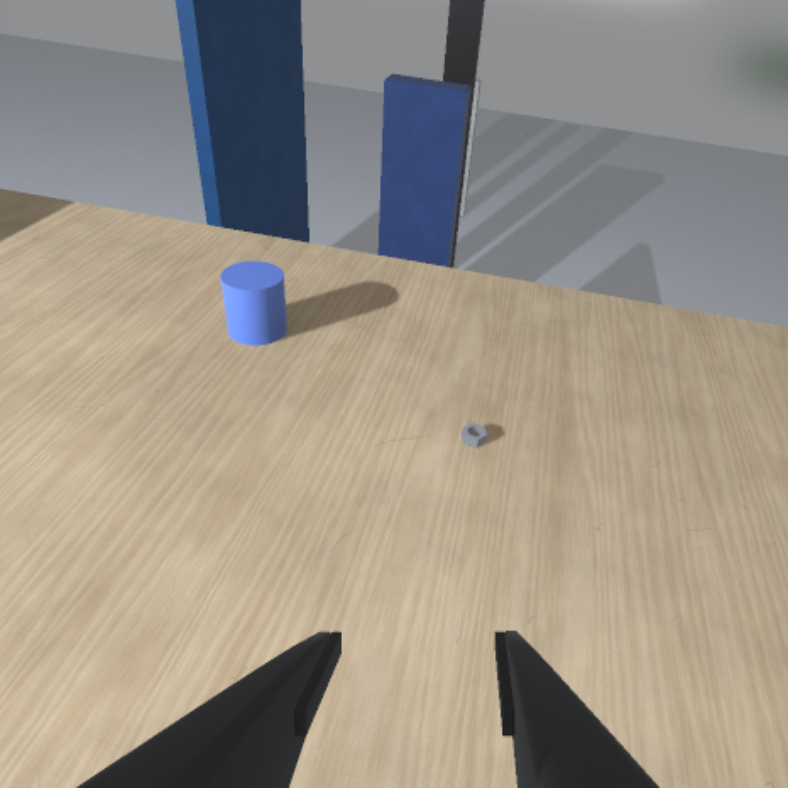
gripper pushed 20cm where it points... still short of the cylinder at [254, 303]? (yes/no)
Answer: yes
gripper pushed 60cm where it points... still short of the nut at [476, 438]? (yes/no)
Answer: no
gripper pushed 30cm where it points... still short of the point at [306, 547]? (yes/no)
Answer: no
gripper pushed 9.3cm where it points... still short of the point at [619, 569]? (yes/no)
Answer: yes
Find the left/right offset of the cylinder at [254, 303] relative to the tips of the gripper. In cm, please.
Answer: left: 12.7cm
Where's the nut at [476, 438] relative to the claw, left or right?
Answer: right
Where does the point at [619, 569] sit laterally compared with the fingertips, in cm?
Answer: right: 8.2cm
